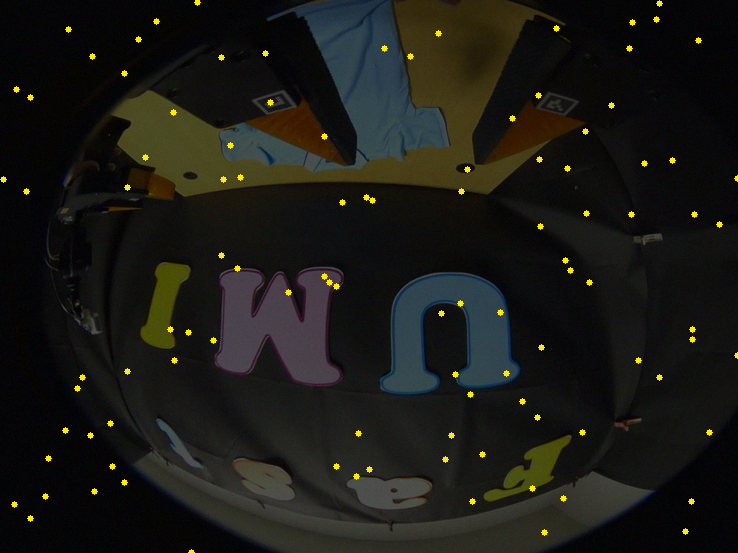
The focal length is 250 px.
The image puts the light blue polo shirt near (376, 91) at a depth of 33.4 centimeters.
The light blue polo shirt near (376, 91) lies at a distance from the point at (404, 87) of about 5.3 centimeters.
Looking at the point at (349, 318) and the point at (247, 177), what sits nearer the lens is the point at (349, 318).
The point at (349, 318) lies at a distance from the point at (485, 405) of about 41.8 centimeters.
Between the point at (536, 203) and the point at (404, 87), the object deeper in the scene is the point at (536, 203).
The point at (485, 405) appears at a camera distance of 48.8 centimeters.
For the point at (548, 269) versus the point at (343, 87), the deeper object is the point at (548, 269).
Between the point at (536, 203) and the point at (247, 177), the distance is 91.1 centimeters.
